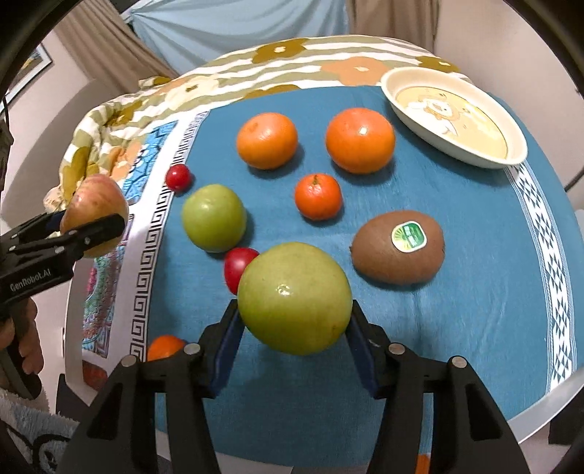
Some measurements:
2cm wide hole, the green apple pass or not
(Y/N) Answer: N
